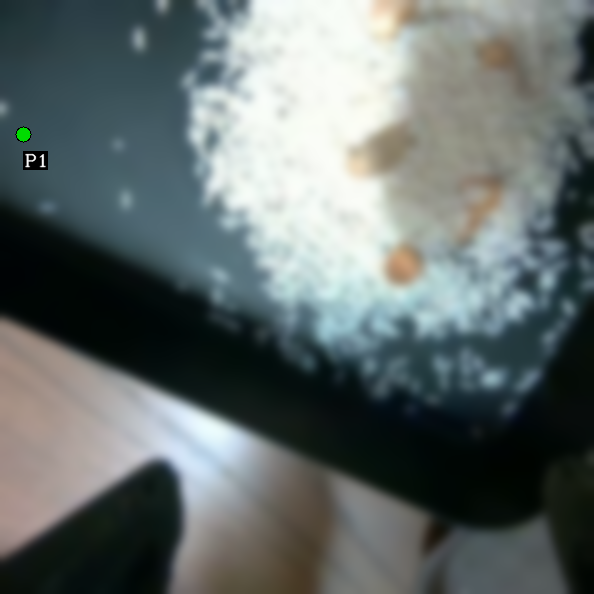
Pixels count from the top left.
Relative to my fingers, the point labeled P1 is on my left.
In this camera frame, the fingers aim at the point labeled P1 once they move up.
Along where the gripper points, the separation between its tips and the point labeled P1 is 128 mm.
